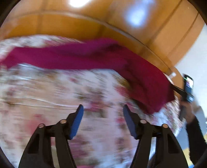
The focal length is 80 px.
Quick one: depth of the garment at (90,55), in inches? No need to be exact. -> ~11 in
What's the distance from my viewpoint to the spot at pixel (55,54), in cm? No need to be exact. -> ~20 cm
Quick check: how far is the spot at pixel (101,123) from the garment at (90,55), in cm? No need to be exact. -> ~23 cm
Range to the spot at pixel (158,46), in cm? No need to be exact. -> ~53 cm
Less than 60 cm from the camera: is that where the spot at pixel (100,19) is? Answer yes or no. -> yes
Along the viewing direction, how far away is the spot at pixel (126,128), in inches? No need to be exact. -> ~8 in
